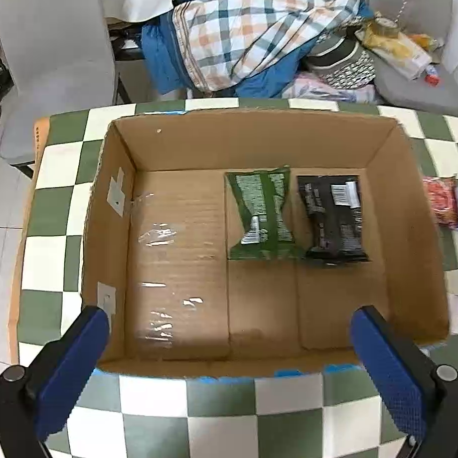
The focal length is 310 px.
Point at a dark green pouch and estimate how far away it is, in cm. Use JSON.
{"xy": [260, 191], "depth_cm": 34.7}
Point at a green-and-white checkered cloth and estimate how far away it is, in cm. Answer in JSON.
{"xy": [294, 452], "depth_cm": 28.7}
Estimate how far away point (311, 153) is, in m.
0.37
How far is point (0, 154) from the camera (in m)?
0.77
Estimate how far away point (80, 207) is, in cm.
38.8
